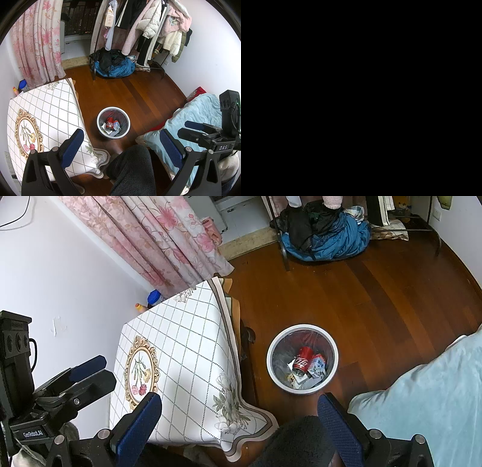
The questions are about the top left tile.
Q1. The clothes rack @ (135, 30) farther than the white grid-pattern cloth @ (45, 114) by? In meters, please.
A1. around 0.427 metres

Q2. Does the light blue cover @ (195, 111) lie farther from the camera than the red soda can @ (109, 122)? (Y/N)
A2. N

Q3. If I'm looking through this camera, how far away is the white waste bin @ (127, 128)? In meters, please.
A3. around 0.643 metres

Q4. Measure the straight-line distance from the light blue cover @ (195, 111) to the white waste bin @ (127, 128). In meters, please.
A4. around 0.527 metres

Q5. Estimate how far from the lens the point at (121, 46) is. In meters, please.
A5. around 1.230 metres

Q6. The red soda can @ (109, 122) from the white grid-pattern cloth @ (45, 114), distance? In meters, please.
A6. around 0.491 metres

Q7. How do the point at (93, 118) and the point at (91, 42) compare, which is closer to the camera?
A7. the point at (93, 118)

